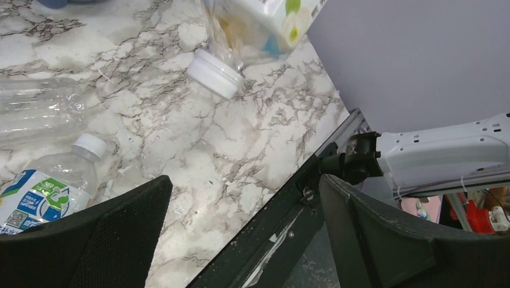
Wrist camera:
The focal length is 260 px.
Q: Robot, how far forward along the tool axis is the barcode at x=16, y=218 from your fingertips in centimetres? Answer in JSON.
A: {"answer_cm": 1.2}
Q: The bottle at x=52, y=190: how far in front of the fingers, along the direction the hand points in centimetres? Answer in JSON.
A: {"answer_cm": 4.0}
Q: The bottle at x=52, y=190 is on the left or the right of the end effector? Answer in JSON.
A: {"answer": "left"}
Q: How far should you strafe to line up with the white cap at x=209, y=71 in centimetres? Answer in JSON. Positive means left.
A: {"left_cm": 1.8}
Q: How far must the arm move sideways so the gripper is aligned with the barcode at x=16, y=218 in centimetres? Answer in JSON. Positive means left.
A: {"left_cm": 19.3}
Q: How much further along its pointing direction must the tool tip go to reach the level of the white cap at x=209, y=71 in centimetres? Answer in JSON.
A: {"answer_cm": 3.8}
